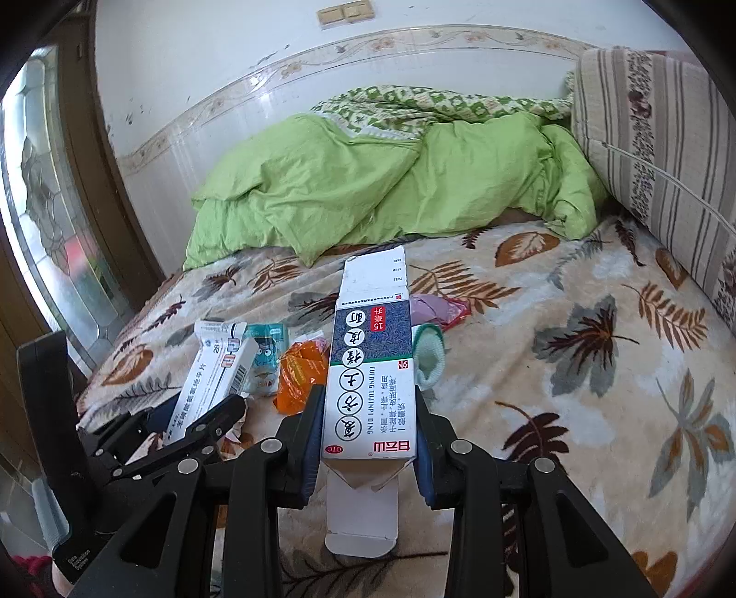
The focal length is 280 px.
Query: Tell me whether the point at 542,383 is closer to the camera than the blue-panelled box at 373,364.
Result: No.
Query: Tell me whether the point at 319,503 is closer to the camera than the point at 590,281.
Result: Yes.
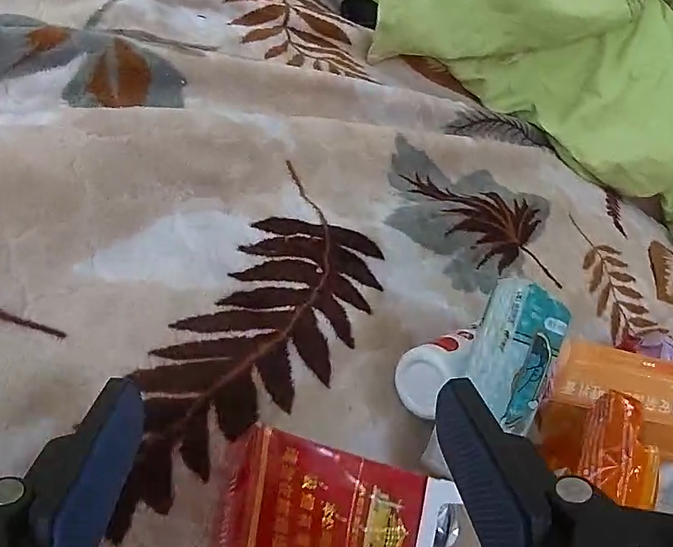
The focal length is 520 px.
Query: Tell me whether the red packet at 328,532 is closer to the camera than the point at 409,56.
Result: Yes.
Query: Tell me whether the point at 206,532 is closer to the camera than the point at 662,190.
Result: Yes.
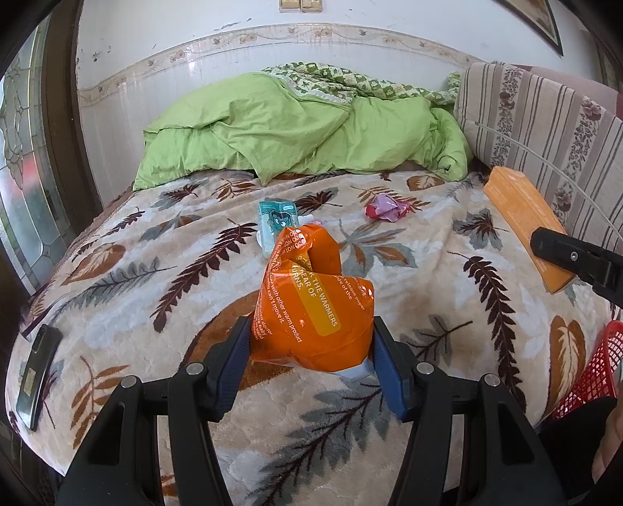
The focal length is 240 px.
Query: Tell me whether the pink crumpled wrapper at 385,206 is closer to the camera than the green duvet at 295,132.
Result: Yes.
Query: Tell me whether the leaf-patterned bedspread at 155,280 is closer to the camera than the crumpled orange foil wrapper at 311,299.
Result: No.
